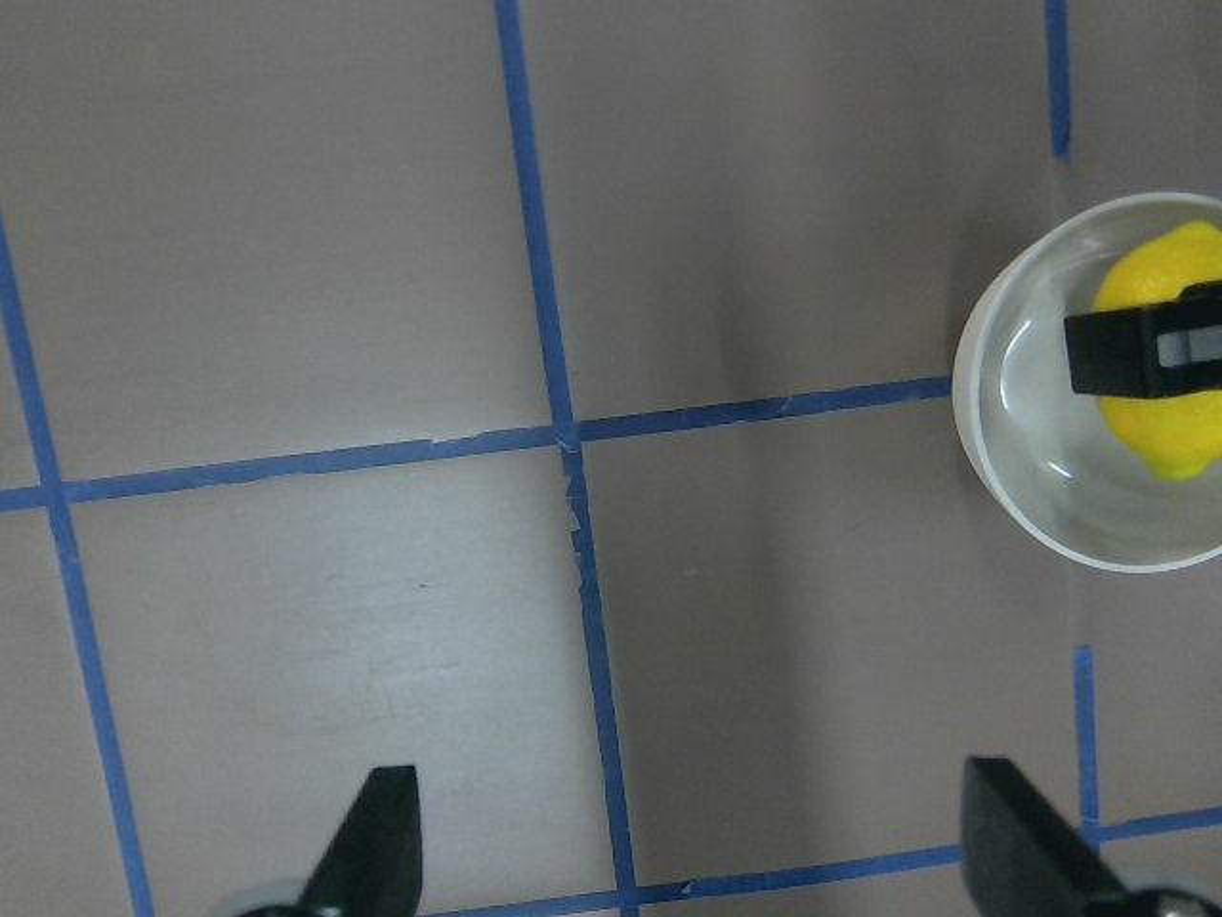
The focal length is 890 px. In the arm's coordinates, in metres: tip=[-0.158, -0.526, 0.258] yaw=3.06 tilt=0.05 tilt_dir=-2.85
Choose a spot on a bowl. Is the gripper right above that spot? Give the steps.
Bowl: at (1041, 447)
Where the gripper would land: (621, 529)
Error right in the image ≈ 0.200 m
Error up in the image ≈ 0.034 m
Image right, in the arm's axes = (cos(yaw), sin(yaw)) = (cos(3.06), sin(3.06)) = (-0.997, 0.082)
Image up, in the arm's axes = (-sin(yaw), cos(yaw)) = (-0.082, -0.997)
Move = error right * image right + error up * image up = 0.200 * (-0.997, 0.082) + 0.034 * (-0.082, -0.997) = (-0.202, -0.017) m
Target = tip + move = (-0.158, -0.526) + (-0.202, -0.017) = (-0.360, -0.543) m
Length of the move = sqrt((-0.202)^2 + (-0.017)^2) = 0.203 m
Lined up (within 0.02 m)? 0.203 >= 0.02, so no
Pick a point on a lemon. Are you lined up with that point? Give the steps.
Lemon: at (1173, 434)
Where the gripper would land: (621, 529)
Error right in the image ≈ 0.217 m
Error up in the image ≈ 0.045 m
Image right, in the arm's axes = (cos(yaw), sin(yaw)) = (cos(3.06), sin(3.06)) = (-0.997, 0.082)
Image up, in the arm's axes = (-sin(yaw), cos(yaw)) = (-0.082, -0.997)
Move = error right * image right + error up * image up = 0.217 * (-0.997, 0.082) + 0.045 * (-0.082, -0.997) = (-0.220, -0.027) m
Target = tip + move = (-0.158, -0.526) + (-0.220, -0.027) = (-0.378, -0.553) m
Length of the move = sqrt((-0.220)^2 + (-0.027)^2) = 0.222 m
Lined up (within 0.02 m)? 0.222 >= 0.02, so no
